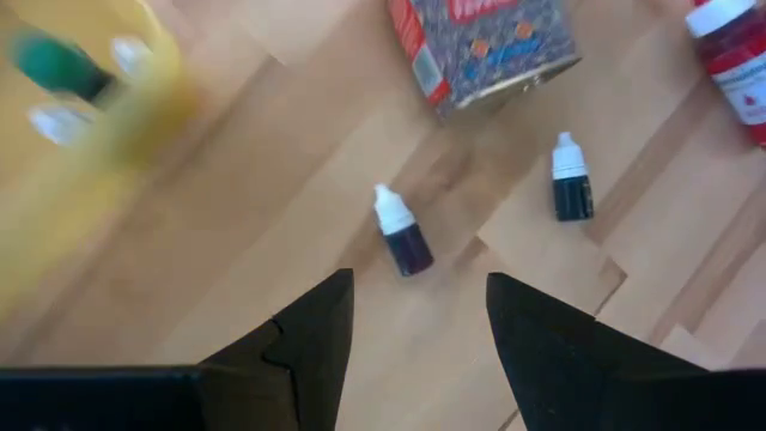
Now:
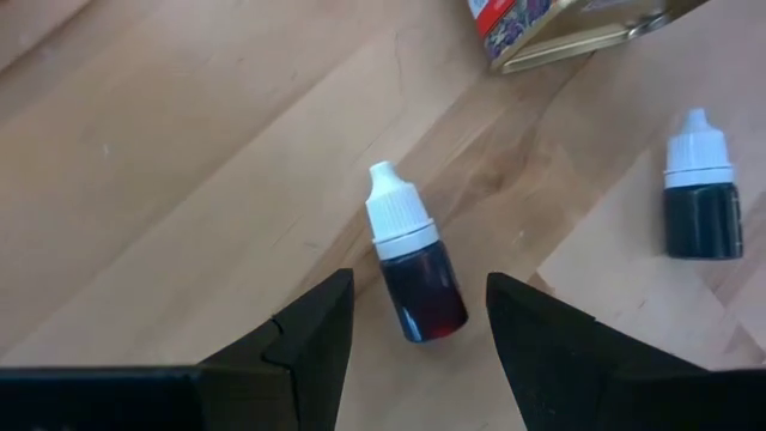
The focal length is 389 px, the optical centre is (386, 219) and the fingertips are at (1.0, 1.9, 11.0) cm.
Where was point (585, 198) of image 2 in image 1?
[505, 188]
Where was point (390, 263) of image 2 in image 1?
[389, 237]
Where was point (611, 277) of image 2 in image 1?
[523, 234]
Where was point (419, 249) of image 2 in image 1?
[404, 228]
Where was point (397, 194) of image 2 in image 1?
[391, 200]
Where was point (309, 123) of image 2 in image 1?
[340, 166]
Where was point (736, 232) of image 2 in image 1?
[588, 204]
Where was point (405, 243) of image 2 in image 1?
[396, 226]
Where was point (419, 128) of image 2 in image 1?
[400, 161]
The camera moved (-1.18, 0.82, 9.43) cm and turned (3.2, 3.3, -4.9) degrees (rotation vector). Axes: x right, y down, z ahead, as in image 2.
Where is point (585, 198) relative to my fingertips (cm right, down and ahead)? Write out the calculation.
In image 1: (505, 188)
Lens distortion: small
With the camera's turn undone = (505, 188) rotated by (-3.2, -3.3, 4.9) degrees = (482, 219)
Disparity in x = 482 - 585 = -103 px
Pixels from centre = 482 - 386 = 96 px
Depth = (focal length * move right - pixels from centre * move ahead) / disparity = (389 * (-1.18) - 96 * 9.43) / (-103) = (-459.02 - 905.28) / (-103) = -1364.3 / (-103) = 13.2 cm
Right of the camera = (x - centre x) * depth / focal length = (585 - 386) * 13.2 / 389 = 6.8 cm
Down from the camera = (y - centre y) * depth / focal length = (198 - 219) * 13.2 / 389 = -0.7 cm
Offset = (right, down, depth) - fingertips = (6.8, -0.7, 13.2) - (1.0, 1.9, 11.0) = (5.8, -2.6, 2.2) cm
Between the fingers? no
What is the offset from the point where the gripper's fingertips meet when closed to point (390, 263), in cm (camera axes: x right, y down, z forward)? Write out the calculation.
In image 1: (389, 237)
Lens distortion: small
With the camera's turn undone = (389, 237) rotated by (-3.2, -3.3, 4.9) degrees = (364, 258)
Disparity in x = 364 - 390 = -26 px
Pixels from centre = 364 - 386 = -22 px
Depth = (focal length * move right - pixels from centre * move ahead) / disparity = (389 * (-1.18) - (-22) * 9.43) / (-26) = (-459.02 - (-207.46)) / (-26) = -251.56 / (-26) = 9.7 cm
Right of the camera = (x - centre x) * depth / focal length = (390 - 386) * 9.7 / 389 = 0.1 cm
Down from the camera = (y - centre y) * depth / focal length = (263 - 219) * 9.7 / 389 = 1.1 cm
Offset = (right, down, depth) - fingertips = (0.1, 1.1, 9.7) - (1.0, 1.9, 11.0) = (-0.9, -0.8, -1.3) cm
Between the fingers? maybe
